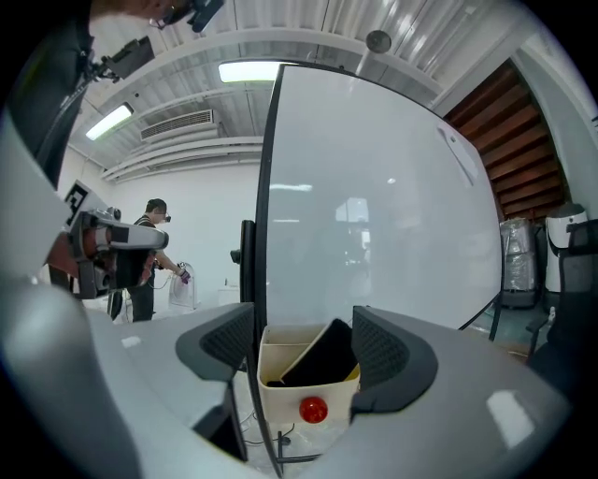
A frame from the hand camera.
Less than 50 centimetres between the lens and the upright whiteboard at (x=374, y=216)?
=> Yes.
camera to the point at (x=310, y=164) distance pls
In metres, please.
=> 0.251 metres.
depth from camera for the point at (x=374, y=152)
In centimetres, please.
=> 27.7 centimetres.
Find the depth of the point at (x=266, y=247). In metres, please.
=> 0.222 metres.
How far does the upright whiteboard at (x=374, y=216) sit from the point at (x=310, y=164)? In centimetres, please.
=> 15.9 centimetres.
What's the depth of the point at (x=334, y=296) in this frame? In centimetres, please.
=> 22.6 centimetres.
